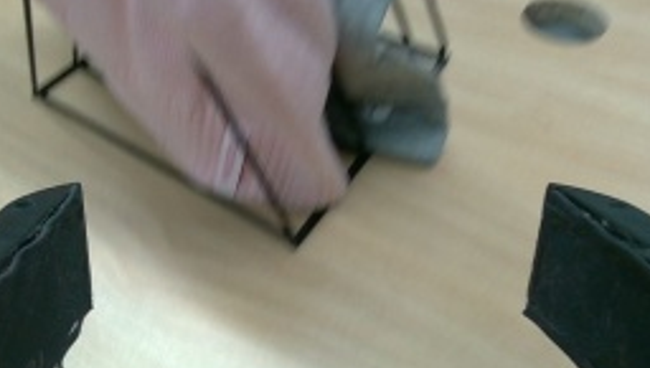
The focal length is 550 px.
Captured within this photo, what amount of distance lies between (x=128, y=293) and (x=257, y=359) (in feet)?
0.213

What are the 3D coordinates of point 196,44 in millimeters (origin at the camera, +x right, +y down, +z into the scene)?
(-47, -51, 196)

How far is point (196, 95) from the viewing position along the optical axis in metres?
0.219

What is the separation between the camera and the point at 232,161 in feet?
0.773

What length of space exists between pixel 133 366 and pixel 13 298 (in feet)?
0.521

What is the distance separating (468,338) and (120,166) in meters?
0.186

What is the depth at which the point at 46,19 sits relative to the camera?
1.193ft

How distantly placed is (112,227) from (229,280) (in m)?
0.065

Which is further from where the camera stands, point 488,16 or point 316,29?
point 488,16

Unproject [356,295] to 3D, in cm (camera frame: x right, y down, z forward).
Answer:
(1.3, 4.7, 23.6)

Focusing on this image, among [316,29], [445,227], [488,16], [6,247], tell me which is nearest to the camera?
[6,247]

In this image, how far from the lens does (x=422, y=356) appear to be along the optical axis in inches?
8.64

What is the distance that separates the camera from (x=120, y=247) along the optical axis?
0.811ft

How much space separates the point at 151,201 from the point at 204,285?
5.6cm

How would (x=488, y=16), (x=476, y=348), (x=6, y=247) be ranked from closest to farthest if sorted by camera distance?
(x=6, y=247) < (x=476, y=348) < (x=488, y=16)

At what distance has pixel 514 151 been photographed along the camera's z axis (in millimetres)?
290

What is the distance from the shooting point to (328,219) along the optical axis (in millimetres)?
260

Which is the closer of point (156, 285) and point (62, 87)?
point (156, 285)

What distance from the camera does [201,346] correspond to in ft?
0.718

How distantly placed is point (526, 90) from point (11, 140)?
289 mm

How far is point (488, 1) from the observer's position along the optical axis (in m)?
0.376

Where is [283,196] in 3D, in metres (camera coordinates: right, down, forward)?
(-0.020, 0.006, 0.248)

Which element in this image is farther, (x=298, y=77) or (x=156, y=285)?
(x=156, y=285)
